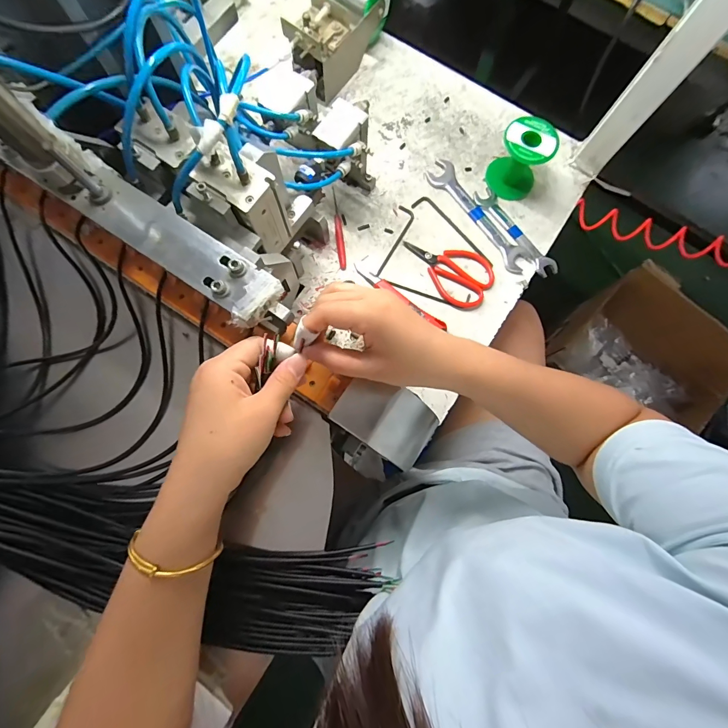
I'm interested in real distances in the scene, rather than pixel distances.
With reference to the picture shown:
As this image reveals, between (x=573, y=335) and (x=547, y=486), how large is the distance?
2.056 feet

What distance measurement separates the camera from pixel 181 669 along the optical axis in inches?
9.51

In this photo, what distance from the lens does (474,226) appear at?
503mm

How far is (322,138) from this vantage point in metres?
0.406

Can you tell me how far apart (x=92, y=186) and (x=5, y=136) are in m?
0.047

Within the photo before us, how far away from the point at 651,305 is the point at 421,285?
2.723 ft

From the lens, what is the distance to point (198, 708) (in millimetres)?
278

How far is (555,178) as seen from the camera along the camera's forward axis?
52.5 cm

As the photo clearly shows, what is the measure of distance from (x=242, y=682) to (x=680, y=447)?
1.264ft

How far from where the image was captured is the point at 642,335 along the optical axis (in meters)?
1.036

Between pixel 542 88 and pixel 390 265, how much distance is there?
1163mm

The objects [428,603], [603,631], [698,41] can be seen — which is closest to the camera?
[603,631]

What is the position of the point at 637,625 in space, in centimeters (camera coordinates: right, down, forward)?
(12.8, 12.3, 16.8)

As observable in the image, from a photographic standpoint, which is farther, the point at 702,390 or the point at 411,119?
the point at 702,390

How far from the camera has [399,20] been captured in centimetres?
151.6

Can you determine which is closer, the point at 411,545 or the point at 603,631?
the point at 603,631

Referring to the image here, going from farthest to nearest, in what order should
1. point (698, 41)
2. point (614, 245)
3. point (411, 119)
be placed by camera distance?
1. point (614, 245)
2. point (411, 119)
3. point (698, 41)

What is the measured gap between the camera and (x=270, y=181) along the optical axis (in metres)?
0.307

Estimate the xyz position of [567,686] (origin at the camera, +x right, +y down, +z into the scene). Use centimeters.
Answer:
(9.3, 14.8, 16.4)

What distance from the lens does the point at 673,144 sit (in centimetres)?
129.9

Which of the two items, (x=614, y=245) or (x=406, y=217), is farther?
(x=614, y=245)

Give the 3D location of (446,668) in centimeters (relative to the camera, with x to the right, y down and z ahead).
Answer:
(4.4, 16.4, 19.4)

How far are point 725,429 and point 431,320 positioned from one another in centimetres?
115.6
